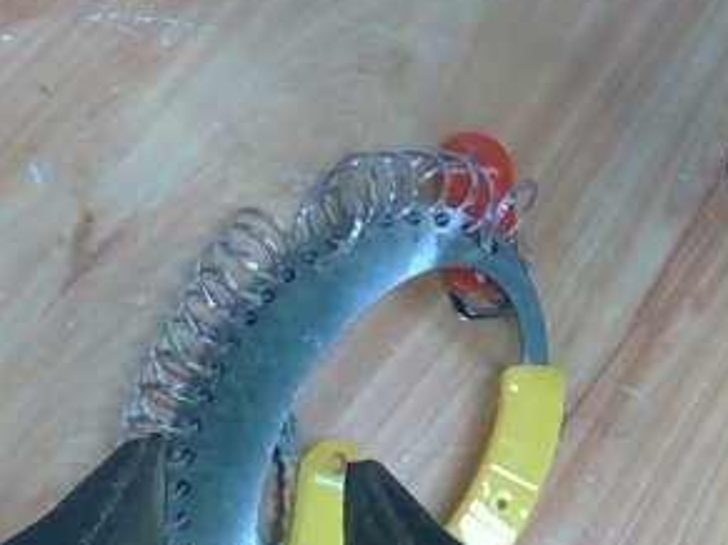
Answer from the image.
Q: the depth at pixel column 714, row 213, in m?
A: 0.322
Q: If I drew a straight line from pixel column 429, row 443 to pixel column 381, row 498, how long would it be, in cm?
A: 15.4
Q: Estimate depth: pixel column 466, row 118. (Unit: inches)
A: 11.9
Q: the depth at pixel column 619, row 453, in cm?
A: 28.8
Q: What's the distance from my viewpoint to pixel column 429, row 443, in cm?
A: 27.0
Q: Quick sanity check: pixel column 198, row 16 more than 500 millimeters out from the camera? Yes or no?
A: No
